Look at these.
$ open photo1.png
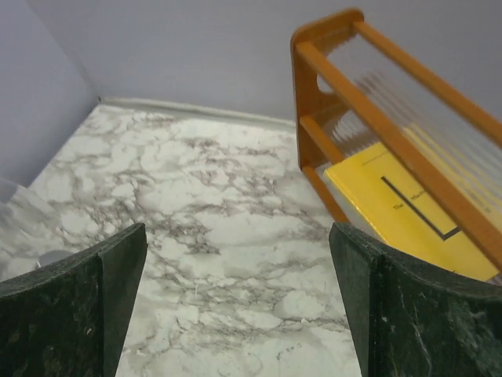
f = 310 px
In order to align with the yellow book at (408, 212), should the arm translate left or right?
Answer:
right
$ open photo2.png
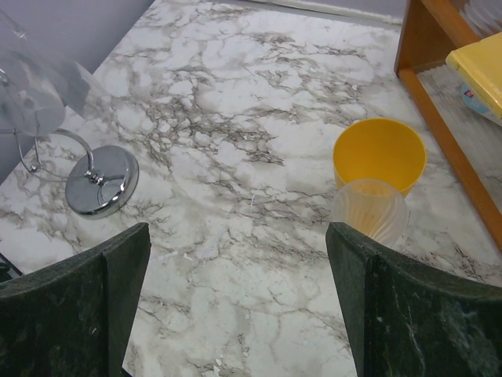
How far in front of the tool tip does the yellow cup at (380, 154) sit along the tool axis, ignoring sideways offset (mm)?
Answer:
149 millimetres
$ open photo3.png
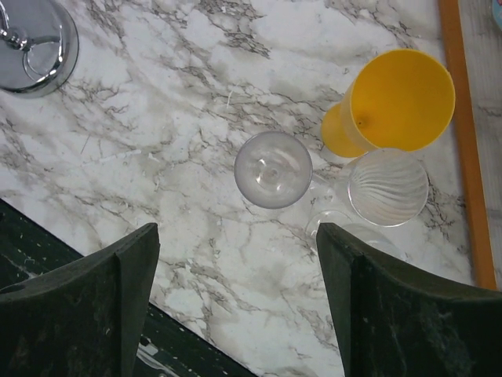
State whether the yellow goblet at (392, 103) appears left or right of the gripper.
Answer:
right
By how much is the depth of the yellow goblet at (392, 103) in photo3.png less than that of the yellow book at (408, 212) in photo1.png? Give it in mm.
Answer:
88 millimetres
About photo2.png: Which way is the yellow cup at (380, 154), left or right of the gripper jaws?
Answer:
right
